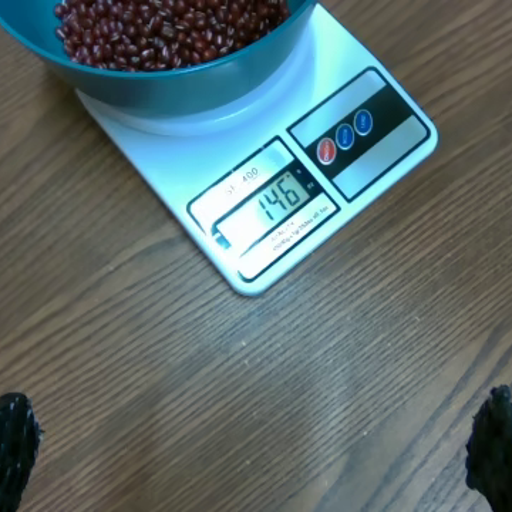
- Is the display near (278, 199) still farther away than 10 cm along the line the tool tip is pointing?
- yes
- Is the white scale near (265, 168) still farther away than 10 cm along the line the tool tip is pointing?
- yes
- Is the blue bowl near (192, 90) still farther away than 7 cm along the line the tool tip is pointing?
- yes
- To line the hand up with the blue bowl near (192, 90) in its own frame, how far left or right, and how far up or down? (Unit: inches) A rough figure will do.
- left: 1 in, then up: 2 in
